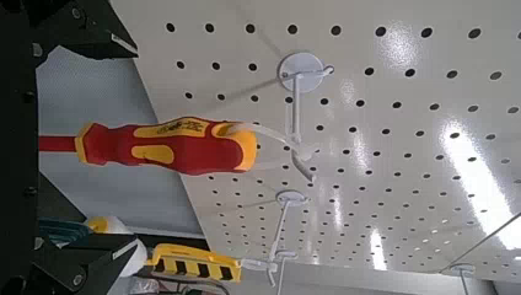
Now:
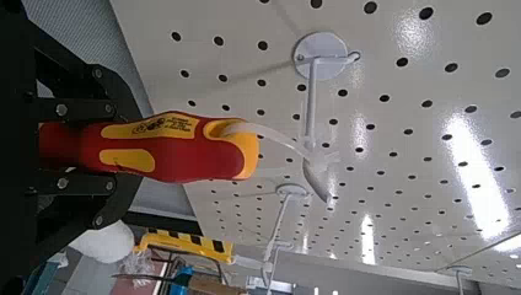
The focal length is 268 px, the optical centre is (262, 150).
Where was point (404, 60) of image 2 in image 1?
[371, 70]
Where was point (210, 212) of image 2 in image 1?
[217, 226]
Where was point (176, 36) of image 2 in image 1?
[180, 64]
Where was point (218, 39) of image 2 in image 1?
[215, 65]
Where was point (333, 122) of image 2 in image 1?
[320, 128]
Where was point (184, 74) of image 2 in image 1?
[188, 95]
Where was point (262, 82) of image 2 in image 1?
[255, 98]
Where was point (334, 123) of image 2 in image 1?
[321, 129]
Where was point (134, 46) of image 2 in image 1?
[145, 75]
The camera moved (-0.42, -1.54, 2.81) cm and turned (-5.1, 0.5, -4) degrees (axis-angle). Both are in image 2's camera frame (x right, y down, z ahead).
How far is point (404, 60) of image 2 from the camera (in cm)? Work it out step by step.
Match in image 1: (371, 70)
Lens distortion: small
With the camera's turn undone = (371, 70) rotated by (5.1, -0.5, 4) degrees = (378, 52)
Parallax in x = 378 - 404 = -26 px
Pixels from centre = 378 - 262 = 116 px
Depth = (focal length * move right - pixels from centre * move ahead) / parallax = (268 * (-0.42) - 116 * 2.81) / (-26) = (-112.56 - 325.96) / (-26) = -438.52 / (-26) = 16.9 cm
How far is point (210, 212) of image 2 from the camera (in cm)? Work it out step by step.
Match in image 1: (217, 226)
Lens distortion: small
With the camera's turn undone = (217, 226) rotated by (5.1, -0.5, 4) degrees = (211, 198)
Parallax in y = 198 - 212 = -14 px
Pixels from centre = 198 - 150 = 48 px
Depth = (focal length * move down - pixels from centre * move ahead) / parallax = (268 * (-1.54) - 48 * 2.81) / (-14) = (-412.72 - 134.88) / (-14) = -547.6 / (-14) = 39.1 cm
